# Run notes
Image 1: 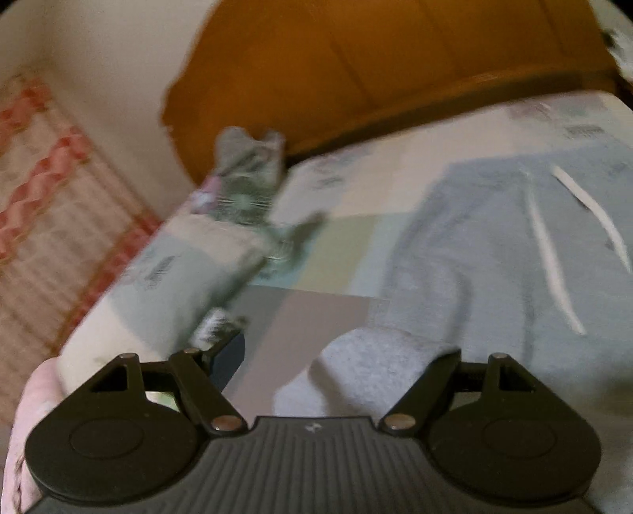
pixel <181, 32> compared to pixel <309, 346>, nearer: Pixel <309, 346>
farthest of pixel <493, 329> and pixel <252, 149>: Pixel <252, 149>
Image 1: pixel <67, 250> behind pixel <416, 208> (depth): 106.8 centimeters
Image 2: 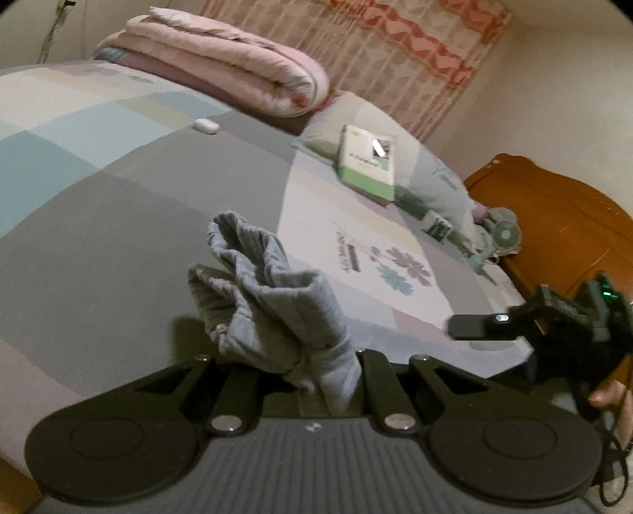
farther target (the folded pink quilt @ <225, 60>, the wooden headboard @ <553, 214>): The wooden headboard
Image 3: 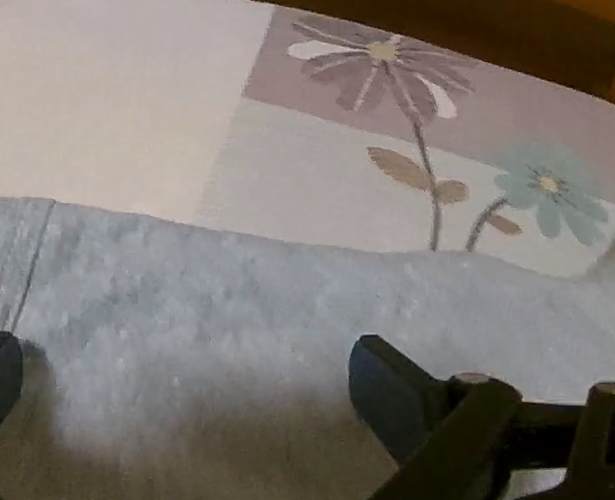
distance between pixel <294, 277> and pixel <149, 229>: 4.1 centimeters
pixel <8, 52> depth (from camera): 27.0 centimeters
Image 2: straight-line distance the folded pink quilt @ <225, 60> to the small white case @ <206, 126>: 45.7 centimeters
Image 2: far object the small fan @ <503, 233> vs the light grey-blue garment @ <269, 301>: The small fan
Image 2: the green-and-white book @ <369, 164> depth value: 78.2 centimeters
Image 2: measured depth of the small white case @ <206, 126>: 51.2 centimeters
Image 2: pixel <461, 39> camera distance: 173.6 centimeters
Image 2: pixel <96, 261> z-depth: 18.5 centimeters
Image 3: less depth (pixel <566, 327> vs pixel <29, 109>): Pixel <566, 327>
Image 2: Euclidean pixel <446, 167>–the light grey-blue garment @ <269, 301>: 105.1 centimeters
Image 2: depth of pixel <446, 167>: 94.3 centimeters
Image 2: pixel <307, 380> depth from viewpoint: 8.9 centimeters
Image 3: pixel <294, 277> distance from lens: 17.5 centimeters
